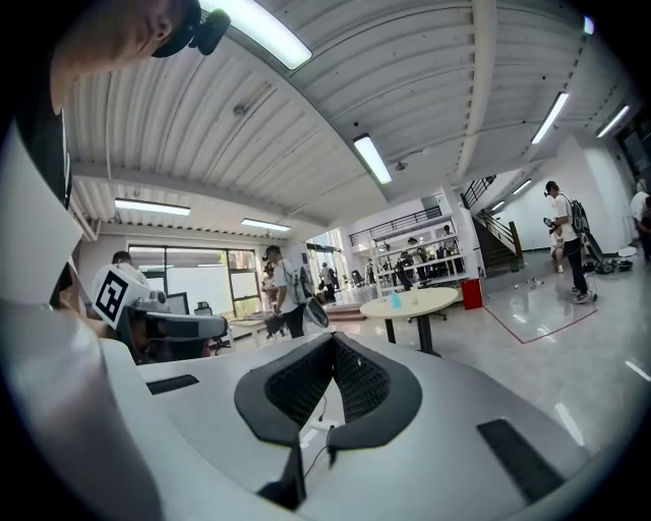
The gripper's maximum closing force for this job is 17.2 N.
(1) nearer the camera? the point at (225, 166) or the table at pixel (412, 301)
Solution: The table at pixel (412, 301).
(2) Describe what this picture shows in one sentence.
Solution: A fisheye view shows a bright indoor space with a white ribbed ceiling, several people standing around, a round table, and a gripper with dark textured fingers in the foreground.
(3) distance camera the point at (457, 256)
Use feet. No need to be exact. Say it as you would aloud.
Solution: Nine feet.
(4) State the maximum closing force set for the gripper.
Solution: The gripper's maximum closing force is 17.2 N.
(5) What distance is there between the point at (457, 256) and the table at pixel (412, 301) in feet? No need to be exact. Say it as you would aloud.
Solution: Eight feet.
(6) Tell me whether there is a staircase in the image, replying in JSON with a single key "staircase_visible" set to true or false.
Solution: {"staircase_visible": true}
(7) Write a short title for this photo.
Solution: Busy Workshop Through a Fisheye Lens
